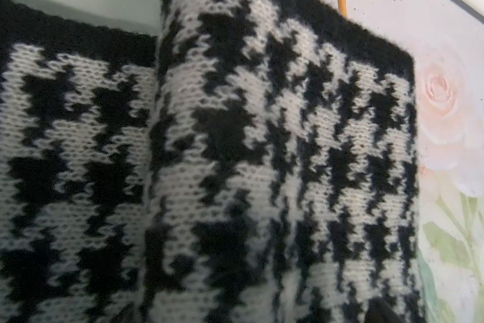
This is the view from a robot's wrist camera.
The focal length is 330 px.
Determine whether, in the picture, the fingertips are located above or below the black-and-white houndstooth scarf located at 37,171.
below
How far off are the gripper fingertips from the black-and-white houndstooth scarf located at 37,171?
77 millimetres
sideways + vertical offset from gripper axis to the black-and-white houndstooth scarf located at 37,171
left by 68 millimetres, up by 27 millimetres
